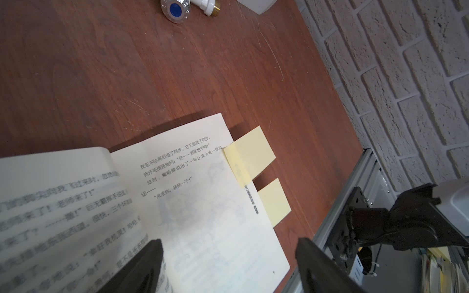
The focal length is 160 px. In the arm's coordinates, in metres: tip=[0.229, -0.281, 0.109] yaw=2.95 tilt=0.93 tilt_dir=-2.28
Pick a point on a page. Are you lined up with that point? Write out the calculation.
Page: pixel (206, 216)
Going straight down, the gripper lands at: (182, 224)
Error right in the image ≈ 0.026 m
Error up in the image ≈ 0.007 m
Image right, in the arm's axes = (cos(yaw), sin(yaw)) = (cos(2.95), sin(2.95)) = (-0.982, 0.190)
Image up, in the arm's axes = (-sin(yaw), cos(yaw)) = (-0.190, -0.982)
Move = error right · image right + error up · image up = 0.026 · (-0.982, 0.190) + 0.007 · (-0.190, -0.982) = (-0.027, -0.002) m
Target = tip + move = (0.229, -0.281) + (-0.027, -0.002) = (0.202, -0.283) m
Distance to move = √((-0.027)² + (-0.002)²) = 0.027 m
Lined up (within 0.02 m)? 0.027 ≥ 0.02, so no
